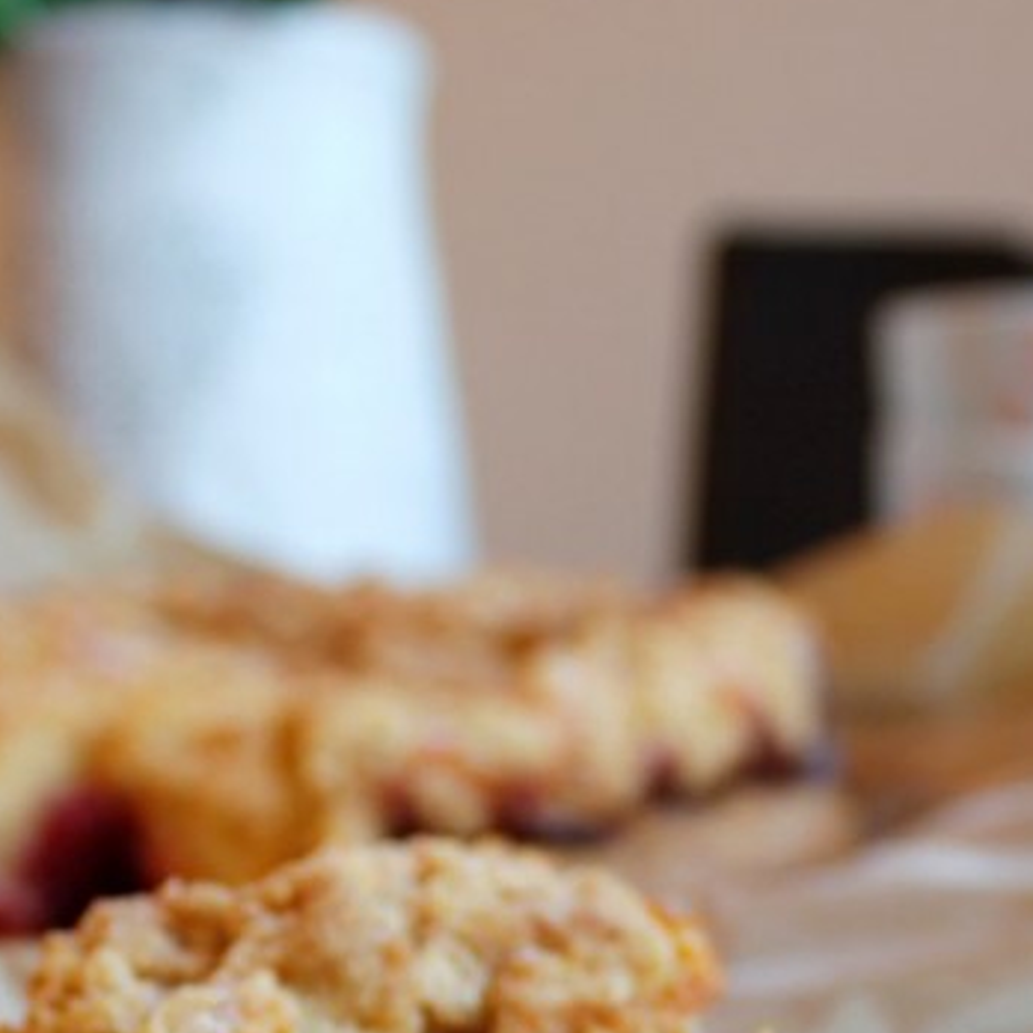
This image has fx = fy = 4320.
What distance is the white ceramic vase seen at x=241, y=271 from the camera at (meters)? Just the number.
0.952
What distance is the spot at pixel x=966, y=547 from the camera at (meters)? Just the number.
0.963
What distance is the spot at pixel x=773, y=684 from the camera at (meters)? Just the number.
0.864
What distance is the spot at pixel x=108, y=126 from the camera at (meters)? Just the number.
0.936
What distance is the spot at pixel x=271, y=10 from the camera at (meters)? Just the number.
0.954
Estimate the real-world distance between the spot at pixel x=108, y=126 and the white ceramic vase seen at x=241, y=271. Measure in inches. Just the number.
1.7
